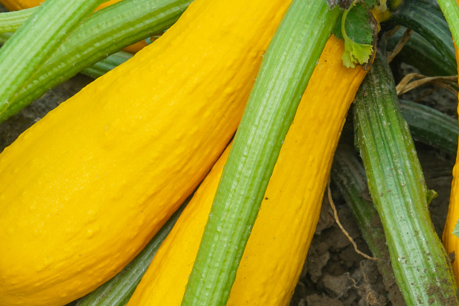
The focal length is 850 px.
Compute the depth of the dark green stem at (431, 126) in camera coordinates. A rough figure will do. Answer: Close to 21 in.
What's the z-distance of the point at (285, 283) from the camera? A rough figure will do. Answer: Maybe 17 in.
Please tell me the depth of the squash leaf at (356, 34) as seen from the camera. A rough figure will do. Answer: Roughly 18 in.
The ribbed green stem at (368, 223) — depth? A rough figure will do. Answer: About 20 in from the camera.
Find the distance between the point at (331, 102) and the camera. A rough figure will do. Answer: Maybe 18 in.
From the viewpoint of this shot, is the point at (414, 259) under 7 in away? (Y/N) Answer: N
